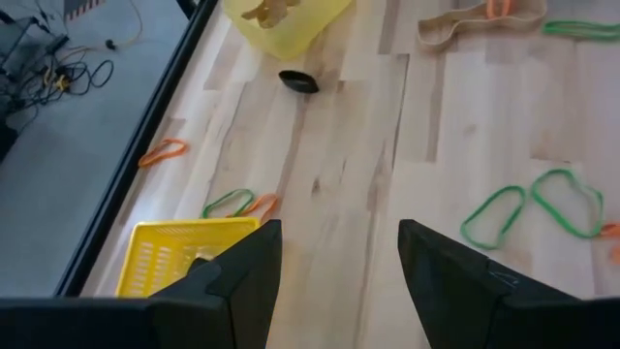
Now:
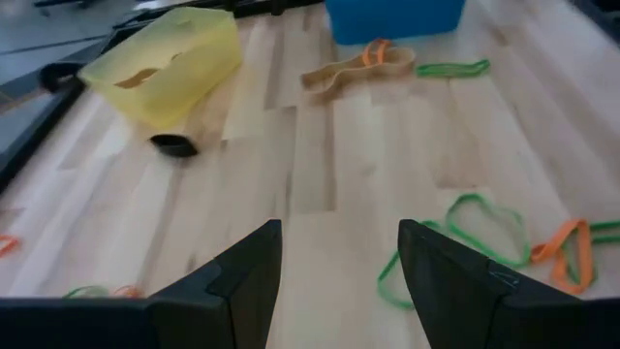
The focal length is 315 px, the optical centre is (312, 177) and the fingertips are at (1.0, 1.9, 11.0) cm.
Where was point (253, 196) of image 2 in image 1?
[365, 138]
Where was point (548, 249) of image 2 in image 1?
[617, 230]
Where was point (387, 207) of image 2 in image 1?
[480, 169]
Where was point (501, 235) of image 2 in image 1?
[579, 209]
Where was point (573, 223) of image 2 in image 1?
out of view
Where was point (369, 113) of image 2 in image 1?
[481, 71]
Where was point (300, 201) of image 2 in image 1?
[405, 150]
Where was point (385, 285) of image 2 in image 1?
[468, 229]
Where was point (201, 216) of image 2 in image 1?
[323, 148]
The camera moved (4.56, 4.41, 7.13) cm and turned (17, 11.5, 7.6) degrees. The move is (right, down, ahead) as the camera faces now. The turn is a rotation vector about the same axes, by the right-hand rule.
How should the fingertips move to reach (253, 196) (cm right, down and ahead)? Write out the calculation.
Same point in image 1: (365, 138)
Lens distortion: small
Without the rotation = (365, 138) rotated by (-17, -11.5, -7.6) degrees = (302, 230)
Disparity in x = 302 - 253 = 49 px
Pixels from centre = 302 - 312 = -10 px
Depth = (focal length * move right - pixels from centre * move ahead) / disparity = (315 * 4.56 - (-10) * 7.13) / 49 = (1436.4 - (-71.3)) / 49 = 1507.7 / 49 = 30.8 cm
Right of the camera = (x - centre x) * depth / focal length = (253 - 312) * 30.8 / 315 = -5.8 cm
Down from the camera = (y - centre y) * depth / focal length = (196 - 177) * 30.8 / 315 = 1.9 cm
From the fingertips = (right, down, depth) - fingertips = (-5.8, 1.9, 30.8) - (1.0, 1.9, 11.0) = (-6.8, 0.0, 19.8) cm
Is that point where the fingertips would close? no
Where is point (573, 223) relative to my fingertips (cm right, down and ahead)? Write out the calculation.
Same point in image 1: out of view, so can't triangulate
Estimated depth ~ 22.0 cm
Right of the camera ~ 18.5 cm
Down from the camera ~ 3.3 cm
From the fingertips = (right, down, depth) - fingertips = (18.5, 3.3, 22.0) - (1.0, 1.9, 11.0) = (17.5, 1.4, 11.0) cm
Is that point where the fingertips would close? no
